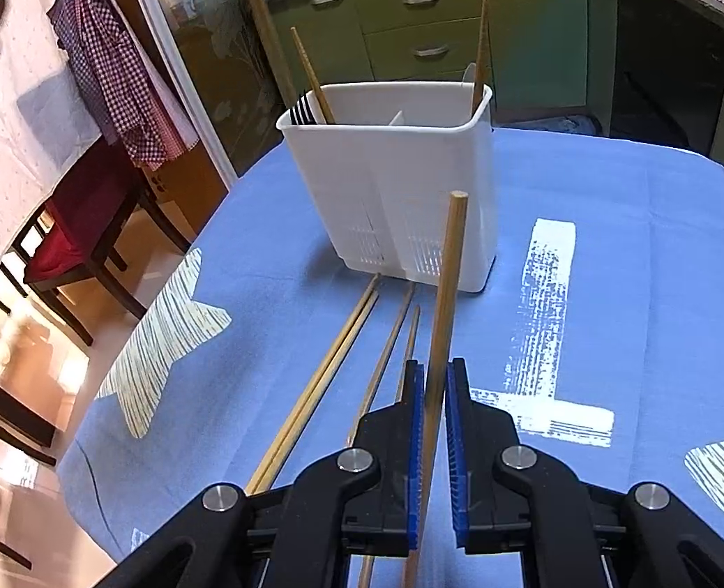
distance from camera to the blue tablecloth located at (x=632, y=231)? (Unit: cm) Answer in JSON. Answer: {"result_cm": 33.2}
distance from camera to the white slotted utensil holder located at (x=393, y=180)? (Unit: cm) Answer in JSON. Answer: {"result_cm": 27.4}
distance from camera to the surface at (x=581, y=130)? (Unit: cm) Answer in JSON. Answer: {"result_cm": 153.2}
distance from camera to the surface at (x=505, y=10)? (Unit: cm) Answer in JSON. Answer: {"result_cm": 125.9}
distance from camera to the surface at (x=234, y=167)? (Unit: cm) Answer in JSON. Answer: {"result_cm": 133.0}
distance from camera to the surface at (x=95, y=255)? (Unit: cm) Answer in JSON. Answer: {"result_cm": 121.9}
